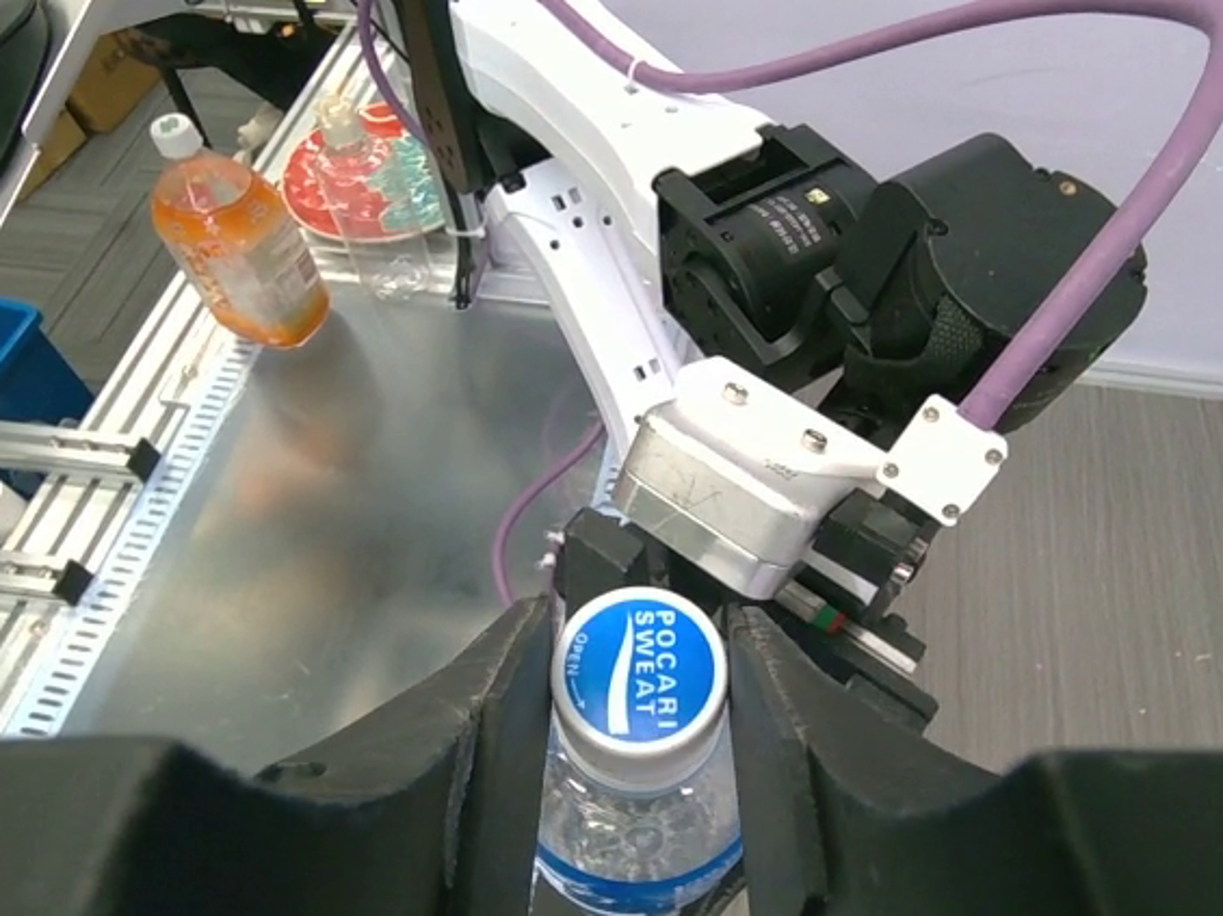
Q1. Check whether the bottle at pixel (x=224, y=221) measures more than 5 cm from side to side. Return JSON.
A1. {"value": true}

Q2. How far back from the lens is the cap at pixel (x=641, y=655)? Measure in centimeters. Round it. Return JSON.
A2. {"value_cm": 14}

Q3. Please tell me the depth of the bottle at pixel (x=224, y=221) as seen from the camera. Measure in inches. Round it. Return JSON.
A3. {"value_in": 26}

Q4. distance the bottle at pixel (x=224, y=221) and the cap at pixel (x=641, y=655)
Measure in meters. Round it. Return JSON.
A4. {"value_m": 0.67}

